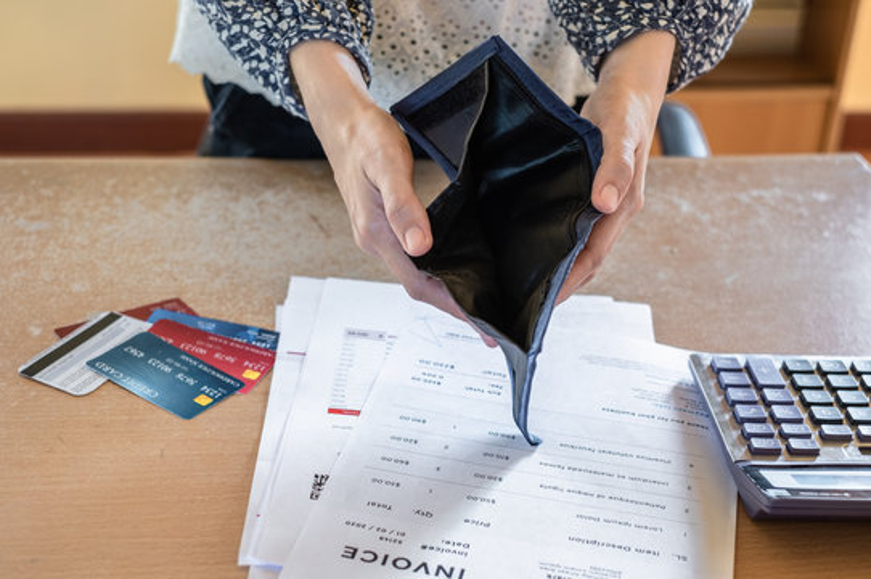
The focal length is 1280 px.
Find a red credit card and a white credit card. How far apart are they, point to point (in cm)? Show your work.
Red credit card: at (140, 312), depth ≈ 71.5 cm
White credit card: at (79, 353), depth ≈ 67.9 cm
Offset in the image plane ≈ 3.2 cm
Depth offset = 71.5 − 67.9 = 3.6 cm
Total distance = √(offset in the image plane² + depth offset²) = √(3.2² + 3.6²) = 4.8 cm
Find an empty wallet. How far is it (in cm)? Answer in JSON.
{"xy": [503, 198], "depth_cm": 65.0}
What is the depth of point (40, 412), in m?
0.64
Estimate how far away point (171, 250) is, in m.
0.77
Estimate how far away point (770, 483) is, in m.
0.59
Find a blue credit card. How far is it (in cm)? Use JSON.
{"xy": [164, 375], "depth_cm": 66.8}
